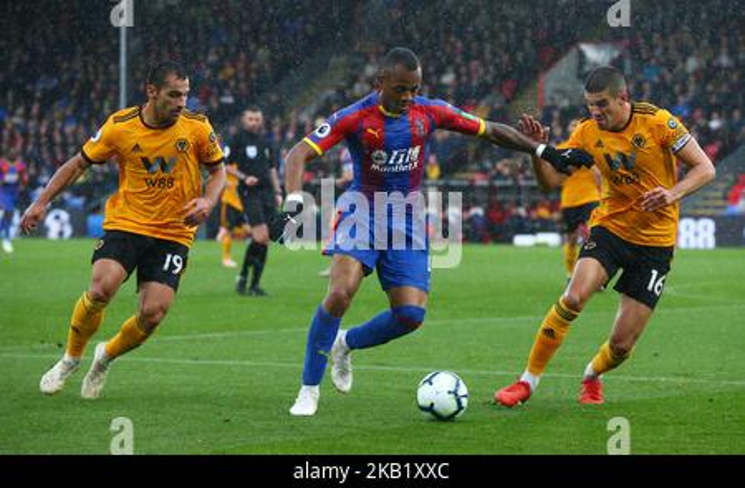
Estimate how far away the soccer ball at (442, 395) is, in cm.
1778.1
